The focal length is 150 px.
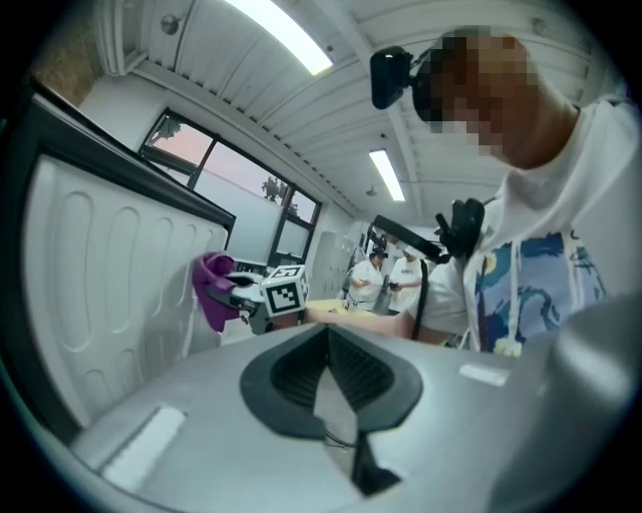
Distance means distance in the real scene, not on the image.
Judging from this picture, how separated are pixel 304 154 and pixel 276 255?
5.987ft

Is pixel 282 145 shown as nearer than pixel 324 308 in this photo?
No

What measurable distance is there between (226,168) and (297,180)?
125.3 centimetres

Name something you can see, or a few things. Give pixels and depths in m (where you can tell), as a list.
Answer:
- liner (111, 282)
- cloth (214, 312): 0.242 m

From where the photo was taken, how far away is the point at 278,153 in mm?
2007

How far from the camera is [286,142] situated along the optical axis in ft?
6.437

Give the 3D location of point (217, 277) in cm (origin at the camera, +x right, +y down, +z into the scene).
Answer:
(-17.6, 4.5, 23.0)

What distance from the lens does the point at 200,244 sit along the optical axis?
0.722ft

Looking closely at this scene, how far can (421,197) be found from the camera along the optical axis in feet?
7.240

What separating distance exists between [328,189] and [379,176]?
1.086 meters

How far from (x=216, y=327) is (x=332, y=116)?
1991mm

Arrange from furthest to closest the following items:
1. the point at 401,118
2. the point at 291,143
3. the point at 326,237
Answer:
the point at 326,237 → the point at 291,143 → the point at 401,118

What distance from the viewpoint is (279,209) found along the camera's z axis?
2654mm

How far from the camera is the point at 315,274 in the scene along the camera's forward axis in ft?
9.670

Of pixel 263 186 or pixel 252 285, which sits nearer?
pixel 252 285

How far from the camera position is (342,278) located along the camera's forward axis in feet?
10.729

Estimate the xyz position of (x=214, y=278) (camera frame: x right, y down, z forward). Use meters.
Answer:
(-0.176, 0.046, 0.222)

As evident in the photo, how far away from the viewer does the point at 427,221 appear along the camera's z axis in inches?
116.77
